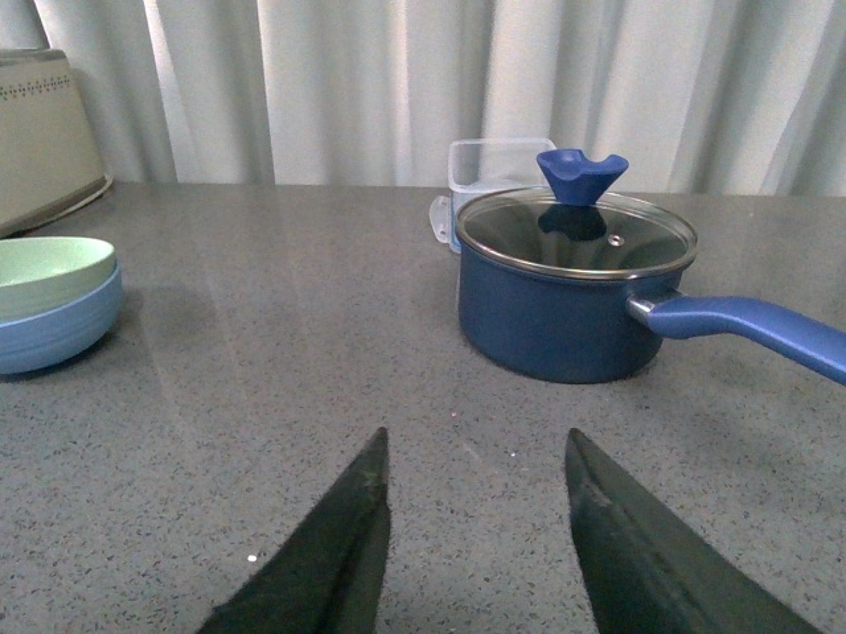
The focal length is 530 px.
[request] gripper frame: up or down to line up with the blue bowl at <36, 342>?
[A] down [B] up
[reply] [A]
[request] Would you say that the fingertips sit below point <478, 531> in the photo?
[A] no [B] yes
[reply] [A]
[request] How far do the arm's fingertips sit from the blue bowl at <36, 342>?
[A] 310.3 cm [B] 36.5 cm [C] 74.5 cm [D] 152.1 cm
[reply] [B]
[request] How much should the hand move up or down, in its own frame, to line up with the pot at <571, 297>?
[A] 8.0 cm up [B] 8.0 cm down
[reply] [B]
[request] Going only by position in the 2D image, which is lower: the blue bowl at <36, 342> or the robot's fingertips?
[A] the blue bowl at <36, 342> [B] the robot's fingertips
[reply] [B]
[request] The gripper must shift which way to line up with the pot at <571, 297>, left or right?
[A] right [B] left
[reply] [A]
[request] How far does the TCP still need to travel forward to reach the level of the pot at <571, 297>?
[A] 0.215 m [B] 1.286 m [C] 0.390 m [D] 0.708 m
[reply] [A]
